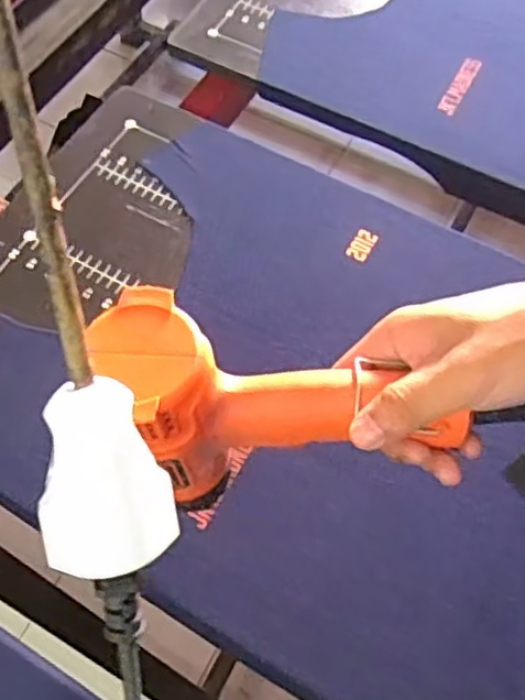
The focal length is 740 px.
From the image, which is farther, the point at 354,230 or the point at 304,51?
the point at 304,51

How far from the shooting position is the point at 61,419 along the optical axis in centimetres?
25.4

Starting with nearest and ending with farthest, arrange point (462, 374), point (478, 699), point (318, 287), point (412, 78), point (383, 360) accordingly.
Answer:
1. point (462, 374)
2. point (383, 360)
3. point (478, 699)
4. point (318, 287)
5. point (412, 78)

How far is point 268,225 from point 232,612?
336 mm

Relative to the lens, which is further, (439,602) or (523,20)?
(523,20)

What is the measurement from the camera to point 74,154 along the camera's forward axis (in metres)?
0.702

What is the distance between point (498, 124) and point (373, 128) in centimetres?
12.6

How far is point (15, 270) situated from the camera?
642mm

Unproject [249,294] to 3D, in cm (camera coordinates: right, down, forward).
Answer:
(-1.2, -5.0, 64.7)

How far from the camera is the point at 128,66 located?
2004mm

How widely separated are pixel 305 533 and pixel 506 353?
0.277 meters

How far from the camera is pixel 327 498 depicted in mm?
567

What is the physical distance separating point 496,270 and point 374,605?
1.022ft

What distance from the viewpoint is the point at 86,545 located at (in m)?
0.258

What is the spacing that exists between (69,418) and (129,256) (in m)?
0.418

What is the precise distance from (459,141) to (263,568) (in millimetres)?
459

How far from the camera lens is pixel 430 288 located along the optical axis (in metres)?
0.665

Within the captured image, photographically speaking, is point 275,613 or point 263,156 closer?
point 275,613

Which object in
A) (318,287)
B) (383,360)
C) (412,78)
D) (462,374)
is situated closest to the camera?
(462,374)

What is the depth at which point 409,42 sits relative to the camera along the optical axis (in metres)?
0.797

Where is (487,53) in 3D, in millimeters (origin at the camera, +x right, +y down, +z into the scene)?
(245, -326, 807)

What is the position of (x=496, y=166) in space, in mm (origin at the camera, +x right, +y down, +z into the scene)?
(228, -180, 726)

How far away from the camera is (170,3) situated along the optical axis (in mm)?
2054
